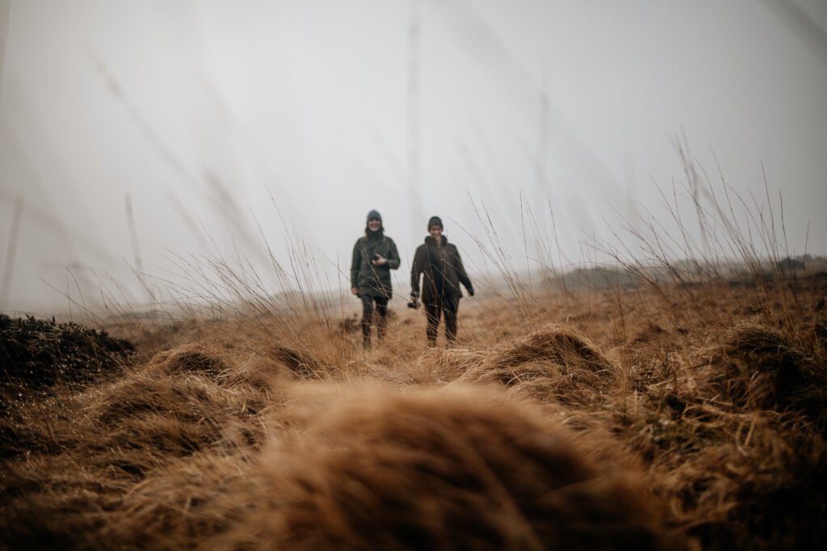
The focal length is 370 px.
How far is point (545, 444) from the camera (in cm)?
138.7
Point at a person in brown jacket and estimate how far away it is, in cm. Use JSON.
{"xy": [439, 281], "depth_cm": 424.3}
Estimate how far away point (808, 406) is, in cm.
176.1
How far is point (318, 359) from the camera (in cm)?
255.9
